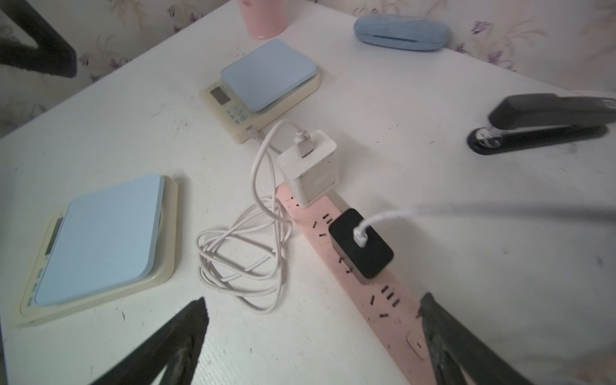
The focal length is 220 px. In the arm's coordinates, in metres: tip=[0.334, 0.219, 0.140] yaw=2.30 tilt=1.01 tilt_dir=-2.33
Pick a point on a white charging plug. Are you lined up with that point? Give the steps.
White charging plug: at (311, 174)
Spot straight below the gripper: (328, 323)
Offset right in the image ≈ -0.007 m
Offset up in the image ≈ 0.111 m
Image right, in the arm's axes = (cos(yaw), sin(yaw)) = (cos(2.30), sin(2.30)) = (-0.666, 0.746)
Image up, in the arm's axes = (-sin(yaw), cos(yaw)) = (-0.746, -0.666)
Move = offset right × image right + offset up × image up = -0.007 × (-0.666, 0.746) + 0.111 × (-0.746, -0.666) = (-0.078, -0.079) m
New position = tip + move = (0.334, 0.219) + (-0.078, -0.079) = (0.256, 0.140) m
Length of the move = √((-0.078)² + (-0.079)²) = 0.111 m
Lined up (within 0.02 m)? 0.111 ≥ 0.02, so no
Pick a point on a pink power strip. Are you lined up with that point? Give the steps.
Pink power strip: at (388, 308)
Spot straight below the gripper: (328, 323)
Offset right in the image ≈ 0.053 m
Offset up in the image ≈ 0.010 m
Image right, in the arm's axes = (cos(yaw), sin(yaw)) = (cos(2.30), sin(2.30)) = (-0.666, 0.746)
Image up, in the arm's axes = (-sin(yaw), cos(yaw)) = (-0.746, -0.666)
Move = offset right × image right + offset up × image up = 0.053 × (-0.666, 0.746) + 0.010 × (-0.746, -0.666) = (-0.043, 0.033) m
New position = tip + move = (0.334, 0.219) + (-0.043, 0.033) = (0.291, 0.252) m
Length of the move = √((-0.043)² + 0.033²) = 0.054 m
Lined up (within 0.02 m)? 0.054 ≥ 0.02, so no
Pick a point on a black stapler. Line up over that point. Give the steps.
Black stapler: at (531, 119)
Spot straight below the gripper: (328, 323)
Offset right in the image ≈ 0.225 m
Offset up in the image ≈ 0.176 m
Image right, in the arm's axes = (cos(yaw), sin(yaw)) = (cos(2.30), sin(2.30)) = (-0.666, 0.746)
Image up, in the arm's axes = (-sin(yaw), cos(yaw)) = (-0.746, -0.666)
Move = offset right × image right + offset up × image up = 0.225 × (-0.666, 0.746) + 0.176 × (-0.746, -0.666) = (-0.281, 0.051) m
New position = tip + move = (0.334, 0.219) + (-0.281, 0.051) = (0.053, 0.270) m
Length of the move = √((-0.281)² + 0.051²) = 0.286 m
Lined up to begin with (within 0.02 m)? 0.286 ≥ 0.02, so no
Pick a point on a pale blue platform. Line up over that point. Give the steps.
Pale blue platform: at (101, 255)
Spot straight below the gripper: (328, 323)
Offset right in the image ≈ -0.245 m
Offset up in the image ≈ 0.058 m
Image right, in the arm's axes = (cos(yaw), sin(yaw)) = (cos(2.30), sin(2.30)) = (-0.666, 0.746)
Image up, in the arm's axes = (-sin(yaw), cos(yaw)) = (-0.746, -0.666)
Move = offset right × image right + offset up × image up = -0.245 × (-0.666, 0.746) + 0.058 × (-0.746, -0.666) = (0.120, -0.221) m
New position = tip + move = (0.334, 0.219) + (0.120, -0.221) = (0.454, -0.002) m
Length of the move = √(0.120² + (-0.221)²) = 0.251 m
Lined up to begin with (within 0.02 m)? 0.251 ≥ 0.02, so no
